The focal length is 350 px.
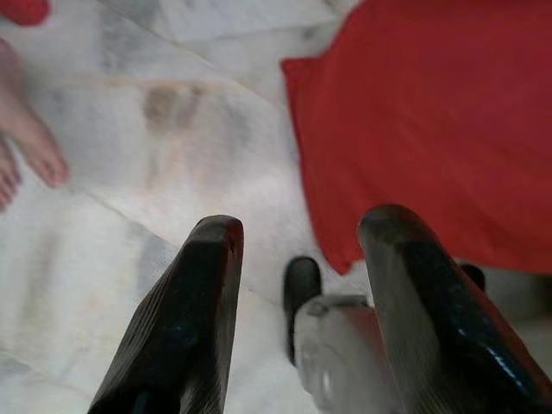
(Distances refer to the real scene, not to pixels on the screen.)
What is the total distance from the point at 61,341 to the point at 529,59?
2.565 feet

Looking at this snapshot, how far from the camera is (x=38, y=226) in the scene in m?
0.634

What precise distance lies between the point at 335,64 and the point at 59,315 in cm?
63.4

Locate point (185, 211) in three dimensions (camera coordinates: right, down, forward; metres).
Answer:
(-0.167, 0.011, 0.633)

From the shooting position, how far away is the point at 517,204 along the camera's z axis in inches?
12.41

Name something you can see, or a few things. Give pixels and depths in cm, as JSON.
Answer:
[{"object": "red pillow", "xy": [430, 121], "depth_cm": 36.4}]

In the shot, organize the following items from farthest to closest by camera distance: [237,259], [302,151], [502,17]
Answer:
[302,151] > [502,17] > [237,259]

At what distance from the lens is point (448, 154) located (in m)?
0.354

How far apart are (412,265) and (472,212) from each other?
1.048 feet

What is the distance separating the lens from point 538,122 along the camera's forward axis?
29.5 cm

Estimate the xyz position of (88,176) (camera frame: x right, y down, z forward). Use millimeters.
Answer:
(-344, -53, 636)

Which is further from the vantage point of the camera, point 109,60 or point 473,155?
point 109,60

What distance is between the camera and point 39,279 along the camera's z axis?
0.632 meters

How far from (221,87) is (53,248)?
0.422 m

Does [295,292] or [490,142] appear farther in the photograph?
[295,292]

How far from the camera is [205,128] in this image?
0.638m

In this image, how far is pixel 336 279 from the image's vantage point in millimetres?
627

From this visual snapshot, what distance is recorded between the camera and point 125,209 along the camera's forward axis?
0.634 meters
